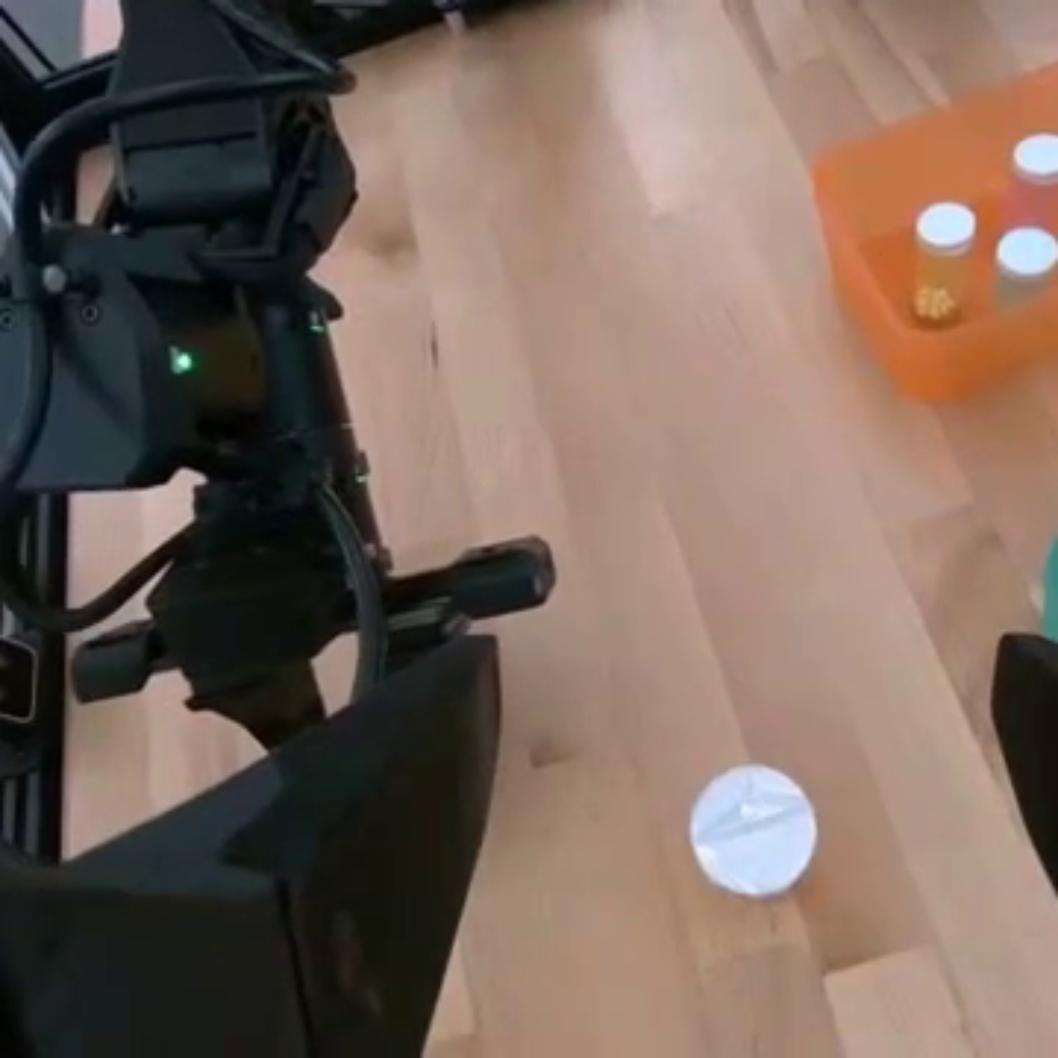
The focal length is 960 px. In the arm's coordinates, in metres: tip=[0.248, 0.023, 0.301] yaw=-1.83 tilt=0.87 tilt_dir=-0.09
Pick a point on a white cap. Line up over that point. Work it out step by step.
White cap: pixel (753, 818)
Where the gripper would land: (827, 941)
Gap right in the image ≈ -0.021 m
Gap up in the image ≈ 0.036 m
Image right, in the arm's axes = (cos(yaw), sin(yaw)) = (cos(-1.83), sin(-1.83)) = (-0.256, -0.967)
Image up, in the arm's axes = (-sin(yaw), cos(yaw)) = (0.967, -0.256)
Move = gap right × image right + gap up × image up = -0.021 × (-0.256, -0.967) + 0.036 × (0.967, -0.256) = (0.040, 0.011) m
New position = tip + move = (0.248, 0.023) + (0.040, 0.011) = (0.288, 0.034) m
Length of the move = √(0.040² + 0.011²) = 0.041 m
Lined up before moving (within 0.02 m)? 0.041 ≥ 0.02, so no
